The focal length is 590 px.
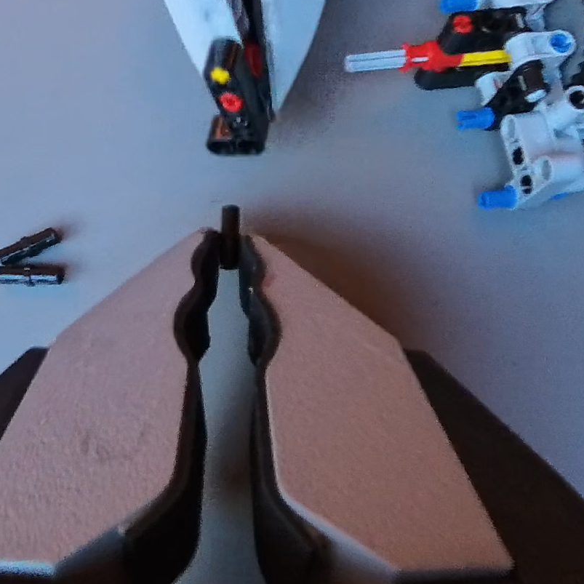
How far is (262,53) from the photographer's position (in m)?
0.137

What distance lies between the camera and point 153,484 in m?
0.072

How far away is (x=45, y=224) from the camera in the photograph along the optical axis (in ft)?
0.505

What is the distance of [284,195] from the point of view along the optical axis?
0.542 ft

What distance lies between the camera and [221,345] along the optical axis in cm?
15.2

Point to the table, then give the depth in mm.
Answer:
(516, 390), 159 mm

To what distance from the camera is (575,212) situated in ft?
0.575

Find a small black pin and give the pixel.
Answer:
(229, 235)
